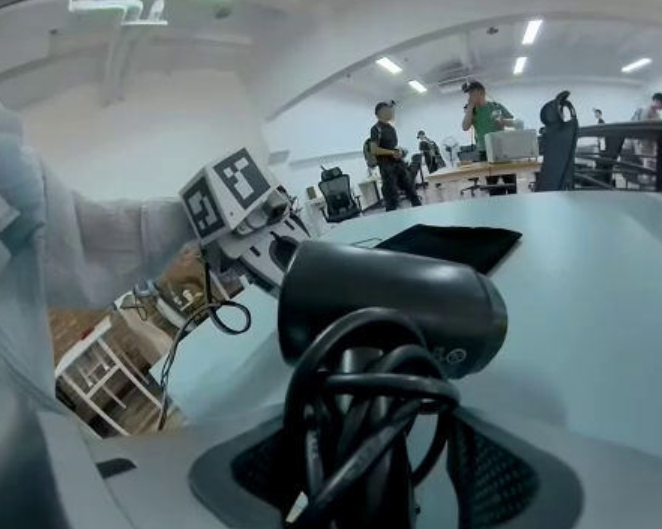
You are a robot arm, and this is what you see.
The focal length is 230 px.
### Tell me the distance between the camera and the spot at column 554, row 122. Give it in meters. Return JSON.
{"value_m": 0.72}

### As seen in the photo, which lies farther from the camera: the spot at column 431, row 227 or the spot at column 186, row 257? Return JSON.
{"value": "spot at column 186, row 257"}

### What's the depth to the spot at column 248, row 120, in meters? Return JSON.
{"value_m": 3.11}

### How much distance separates the camera from the spot at column 237, row 325, in meters? Return JSON.
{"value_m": 0.39}

### Estimate the real-world distance between the spot at column 554, row 122 and the spot at column 237, row 325. Give it in meters. Return JSON.
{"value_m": 1.54}

